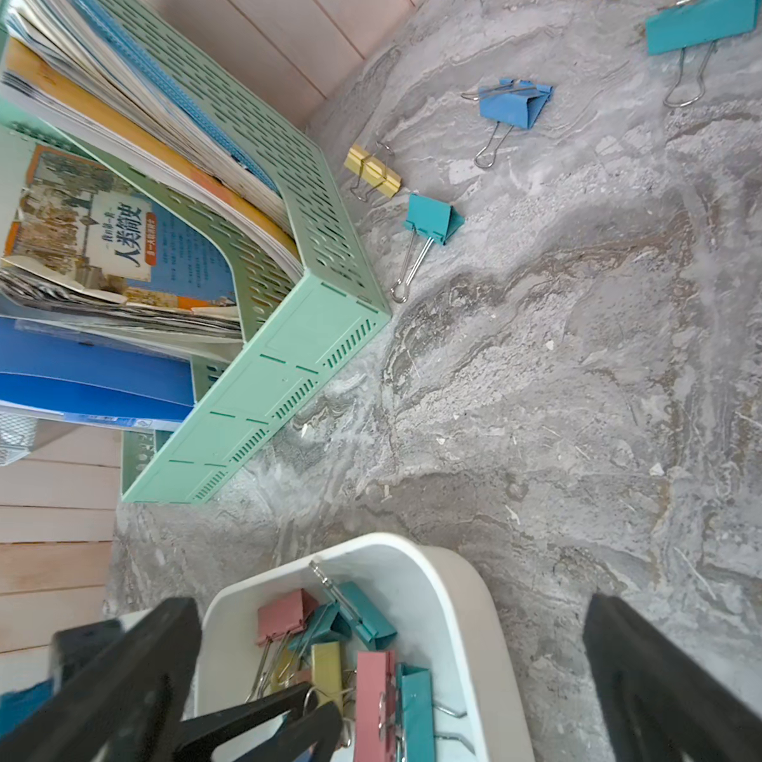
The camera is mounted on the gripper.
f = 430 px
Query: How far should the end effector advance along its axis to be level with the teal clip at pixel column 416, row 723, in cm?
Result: Roughly 7.5 centimeters ahead of the tips.
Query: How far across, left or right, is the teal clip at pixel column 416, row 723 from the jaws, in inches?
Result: Around 0.5 inches right.
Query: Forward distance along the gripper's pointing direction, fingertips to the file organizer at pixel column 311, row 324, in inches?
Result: 9.9 inches forward.
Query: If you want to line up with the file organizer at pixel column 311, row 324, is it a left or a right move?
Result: Should be left.
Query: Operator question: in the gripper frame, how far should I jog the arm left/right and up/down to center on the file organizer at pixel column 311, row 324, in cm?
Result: It's 6.8 centimeters left and 2.7 centimeters down in the gripper's frame.
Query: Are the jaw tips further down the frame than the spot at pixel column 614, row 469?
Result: Yes.
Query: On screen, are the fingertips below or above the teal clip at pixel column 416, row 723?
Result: The fingertips appear above the teal clip at pixel column 416, row 723 in the image.
